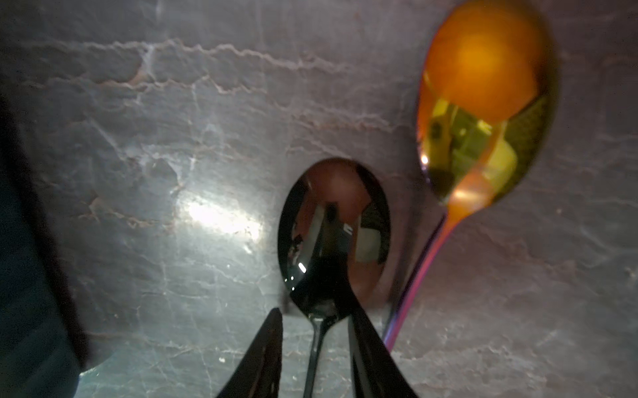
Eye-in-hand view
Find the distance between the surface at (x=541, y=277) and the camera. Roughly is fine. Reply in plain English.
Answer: The estimated depth of the surface at (x=541, y=277) from the camera is 9 cm.
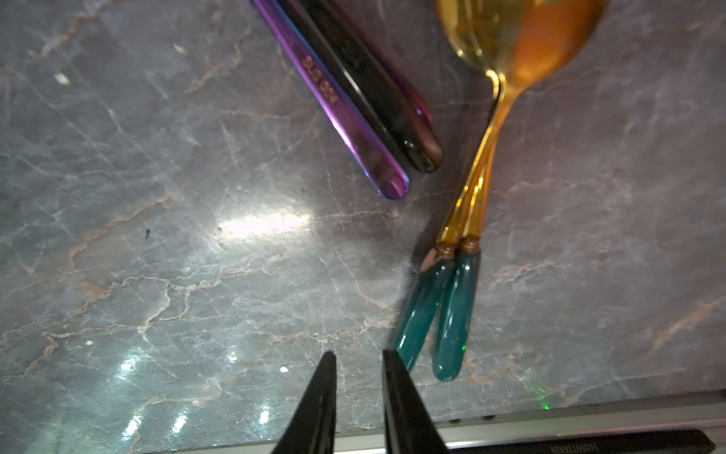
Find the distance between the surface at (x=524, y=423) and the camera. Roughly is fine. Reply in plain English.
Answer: The estimated depth of the surface at (x=524, y=423) from the camera is 20 cm.
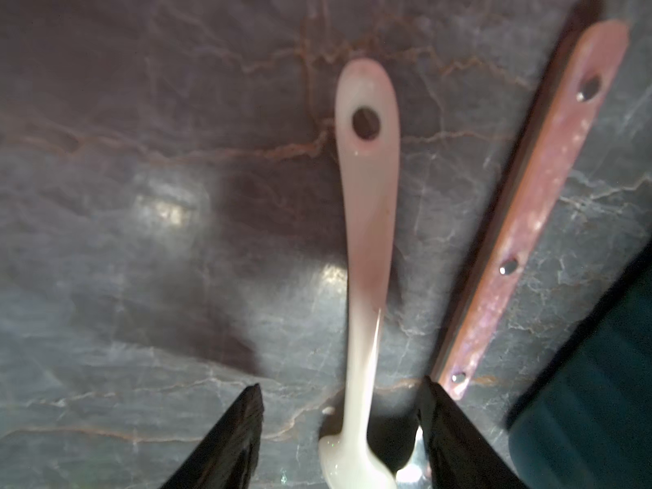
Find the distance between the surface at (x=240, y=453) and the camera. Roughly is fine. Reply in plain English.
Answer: The estimated depth of the surface at (x=240, y=453) from the camera is 8 cm.
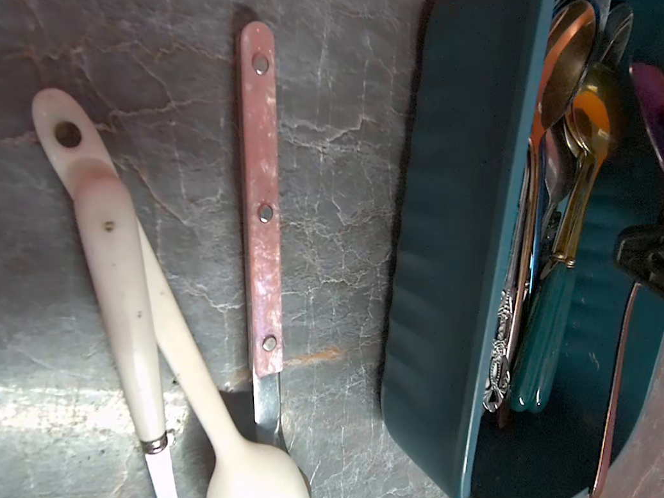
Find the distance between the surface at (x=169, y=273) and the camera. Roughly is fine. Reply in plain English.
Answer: The estimated depth of the surface at (x=169, y=273) from the camera is 15 cm.
